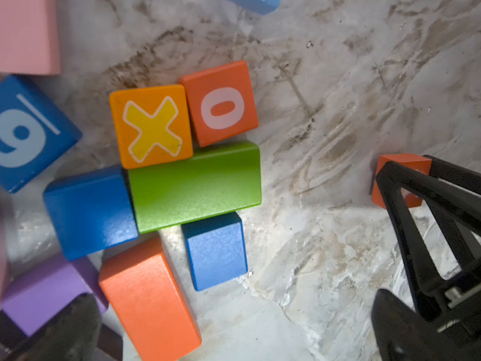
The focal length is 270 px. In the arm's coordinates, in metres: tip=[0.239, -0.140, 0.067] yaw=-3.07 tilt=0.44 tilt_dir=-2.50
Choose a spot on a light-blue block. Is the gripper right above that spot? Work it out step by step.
Light-blue block: at (213, 236)
Where the gripper would land: (204, 242)
Offset right in the picture ≈ 0.005 m
Offset up in the picture ≈ 0.003 m
Picture right, in the arm's axes = (cos(yaw), sin(yaw)) = (cos(-3.07), sin(-3.07)) = (-0.997, -0.072)
Picture up, in the arm's axes = (-sin(yaw), cos(yaw)) = (0.072, -0.997)
Move = offset right · picture right + offset up · picture up = 0.005 · (-0.997, -0.072) + 0.003 · (0.072, -0.997) = (-0.005, -0.003) m
New position = tip + move = (0.239, -0.140) + (-0.005, -0.003) = (0.234, -0.143) m
Length of the move = √((-0.005)² + (-0.003)²) = 0.006 m
Lined up (within 0.02 m)? 0.006 < 0.02, so yes
